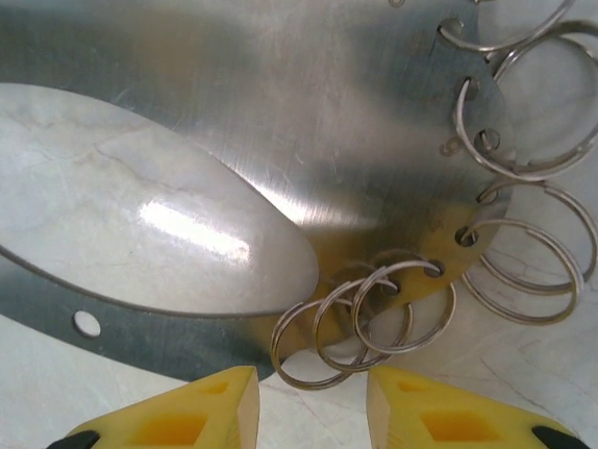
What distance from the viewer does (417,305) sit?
8.9cm

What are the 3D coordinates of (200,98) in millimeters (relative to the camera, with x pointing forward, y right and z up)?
(85, -20, 26)

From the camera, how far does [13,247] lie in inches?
4.36

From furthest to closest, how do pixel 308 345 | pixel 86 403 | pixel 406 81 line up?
1. pixel 86 403
2. pixel 308 345
3. pixel 406 81

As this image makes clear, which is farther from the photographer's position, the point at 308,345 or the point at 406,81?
the point at 308,345

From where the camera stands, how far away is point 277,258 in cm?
9.3

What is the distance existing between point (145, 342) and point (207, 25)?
81mm

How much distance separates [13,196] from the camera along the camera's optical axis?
10.5 cm

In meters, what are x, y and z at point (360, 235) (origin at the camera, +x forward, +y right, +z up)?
(0.086, 0.013, -0.002)

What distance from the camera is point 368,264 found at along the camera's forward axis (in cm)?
8.8

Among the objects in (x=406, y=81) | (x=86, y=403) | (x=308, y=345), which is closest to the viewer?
(x=406, y=81)

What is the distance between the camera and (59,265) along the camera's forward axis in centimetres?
10.9

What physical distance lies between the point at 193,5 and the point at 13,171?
2.48 inches

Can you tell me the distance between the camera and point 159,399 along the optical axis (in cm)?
7.5

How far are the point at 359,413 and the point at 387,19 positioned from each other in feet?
0.293

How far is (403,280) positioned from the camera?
86 mm

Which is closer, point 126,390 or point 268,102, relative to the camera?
point 268,102

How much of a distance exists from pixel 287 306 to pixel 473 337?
0.139 feet

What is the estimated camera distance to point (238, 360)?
105 mm

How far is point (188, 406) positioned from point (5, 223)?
0.249 ft

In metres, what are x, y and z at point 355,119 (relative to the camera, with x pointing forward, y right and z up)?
(0.080, 0.011, 0.020)

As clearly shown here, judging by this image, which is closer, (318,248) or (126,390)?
(318,248)

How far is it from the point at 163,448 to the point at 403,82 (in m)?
0.073
